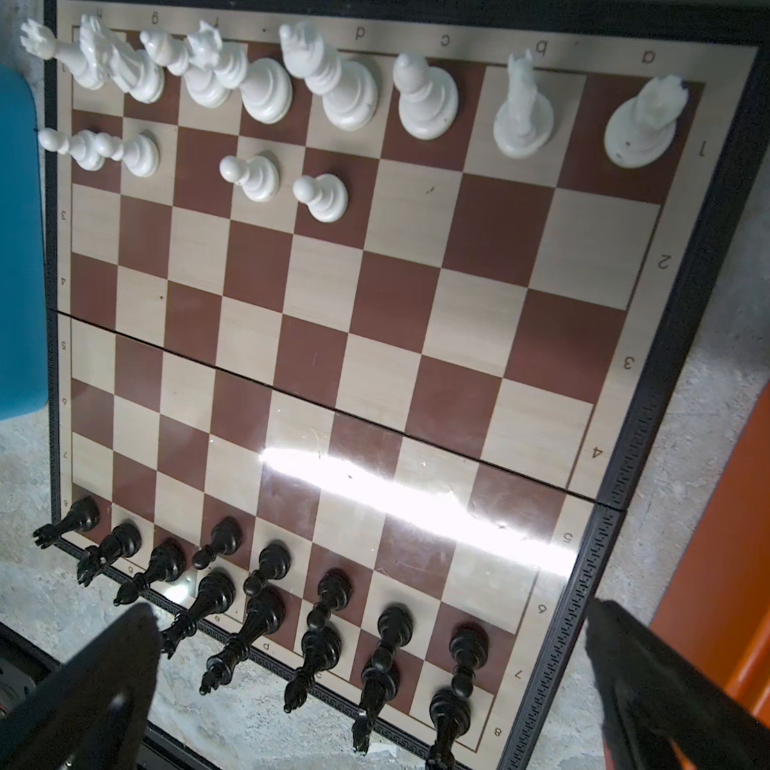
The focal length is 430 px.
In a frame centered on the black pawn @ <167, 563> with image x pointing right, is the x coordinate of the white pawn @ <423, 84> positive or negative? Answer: Positive.
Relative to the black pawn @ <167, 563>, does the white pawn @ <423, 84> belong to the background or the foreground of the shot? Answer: The foreground.
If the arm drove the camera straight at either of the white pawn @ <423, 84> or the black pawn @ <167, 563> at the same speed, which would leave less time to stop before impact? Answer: The white pawn.
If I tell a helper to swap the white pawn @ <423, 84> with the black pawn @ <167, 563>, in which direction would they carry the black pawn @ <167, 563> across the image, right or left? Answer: Right.
